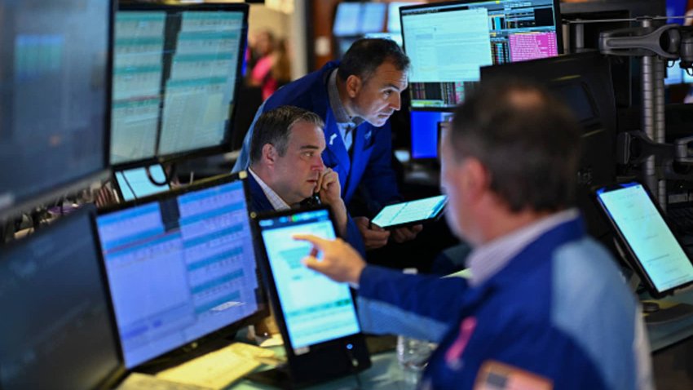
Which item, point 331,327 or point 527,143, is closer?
point 527,143

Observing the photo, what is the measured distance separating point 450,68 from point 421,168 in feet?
7.83

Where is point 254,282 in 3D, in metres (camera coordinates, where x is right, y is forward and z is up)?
(-0.20, 2.08, -0.19)

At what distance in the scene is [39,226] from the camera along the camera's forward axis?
212cm

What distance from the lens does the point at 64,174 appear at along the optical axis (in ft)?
5.11

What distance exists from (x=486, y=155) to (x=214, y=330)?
3.03 ft

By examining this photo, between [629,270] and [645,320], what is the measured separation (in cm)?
20

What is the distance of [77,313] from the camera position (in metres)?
1.58

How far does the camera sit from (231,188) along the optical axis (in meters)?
2.03

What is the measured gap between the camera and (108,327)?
170 centimetres

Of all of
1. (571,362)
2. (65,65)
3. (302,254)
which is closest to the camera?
(571,362)

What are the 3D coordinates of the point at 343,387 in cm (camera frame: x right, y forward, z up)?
(-1, 192, -39)

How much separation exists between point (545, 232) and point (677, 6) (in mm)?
6574

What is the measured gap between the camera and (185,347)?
76.0 inches

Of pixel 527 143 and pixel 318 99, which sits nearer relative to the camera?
pixel 527 143

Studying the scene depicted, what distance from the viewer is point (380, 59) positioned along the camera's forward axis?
357 centimetres

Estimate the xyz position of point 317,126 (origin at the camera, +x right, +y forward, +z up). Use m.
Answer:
(-0.09, 2.81, 0.20)

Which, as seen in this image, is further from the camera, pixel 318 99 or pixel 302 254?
pixel 318 99

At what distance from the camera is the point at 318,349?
6.36 ft

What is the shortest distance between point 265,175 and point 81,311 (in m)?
1.22

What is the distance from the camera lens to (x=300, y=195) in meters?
2.77

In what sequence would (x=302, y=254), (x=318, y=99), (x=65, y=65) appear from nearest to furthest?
(x=65, y=65) < (x=302, y=254) < (x=318, y=99)

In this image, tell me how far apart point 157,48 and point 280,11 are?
34.5 feet
